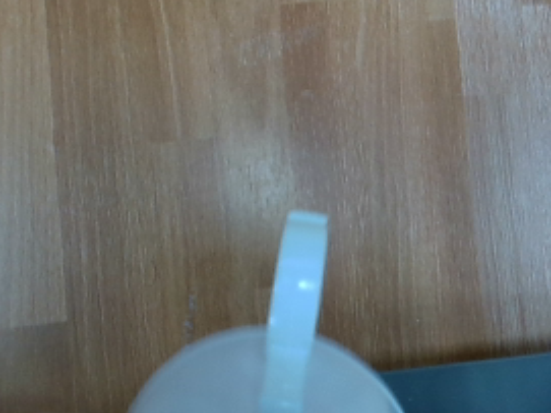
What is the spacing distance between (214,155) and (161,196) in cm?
2.3

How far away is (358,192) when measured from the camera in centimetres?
22.6

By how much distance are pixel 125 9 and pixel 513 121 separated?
0.15 m

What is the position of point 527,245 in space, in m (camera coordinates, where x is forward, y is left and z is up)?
(0.233, -0.094, -0.014)

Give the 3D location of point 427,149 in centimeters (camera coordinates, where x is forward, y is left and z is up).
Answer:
(23.0, -5.6, 2.1)

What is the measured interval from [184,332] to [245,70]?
0.10 m

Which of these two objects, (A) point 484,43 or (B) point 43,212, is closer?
(B) point 43,212

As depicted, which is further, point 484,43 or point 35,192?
point 484,43

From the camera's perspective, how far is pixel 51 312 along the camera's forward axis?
0.21 metres

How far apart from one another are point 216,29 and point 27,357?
13.0 centimetres

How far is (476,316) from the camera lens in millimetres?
229

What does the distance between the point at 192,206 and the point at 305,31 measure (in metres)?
0.08

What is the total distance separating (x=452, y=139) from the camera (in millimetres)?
231

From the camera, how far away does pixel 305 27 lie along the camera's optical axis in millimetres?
226

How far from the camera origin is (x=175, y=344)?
216mm

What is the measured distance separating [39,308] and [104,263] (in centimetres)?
2.6

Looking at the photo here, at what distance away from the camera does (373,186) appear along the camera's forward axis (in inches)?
8.93

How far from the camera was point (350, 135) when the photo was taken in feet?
0.74

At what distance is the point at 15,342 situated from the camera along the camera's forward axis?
0.21 m

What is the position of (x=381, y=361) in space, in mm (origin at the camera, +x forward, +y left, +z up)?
(224, -38, -55)
